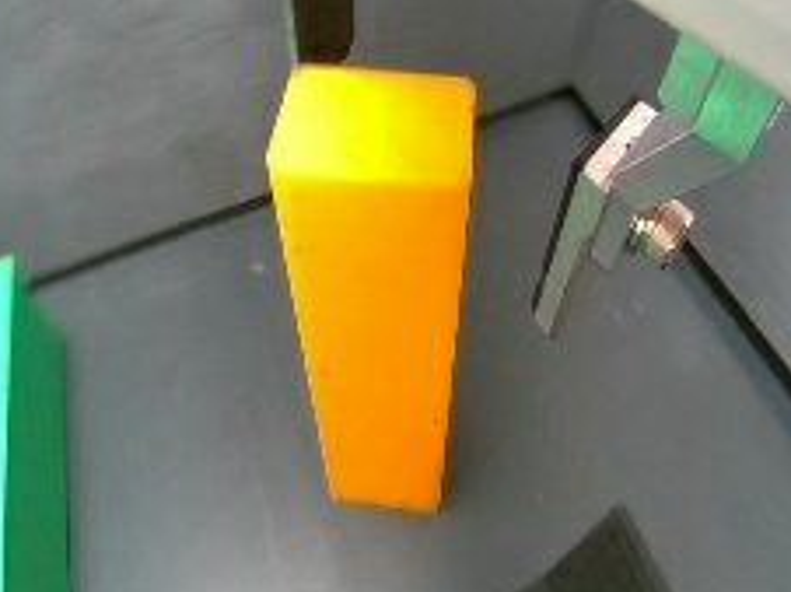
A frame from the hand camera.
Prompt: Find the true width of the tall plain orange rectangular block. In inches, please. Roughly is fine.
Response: ~2 inches

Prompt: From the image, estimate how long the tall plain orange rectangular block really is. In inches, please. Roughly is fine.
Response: ~6 inches

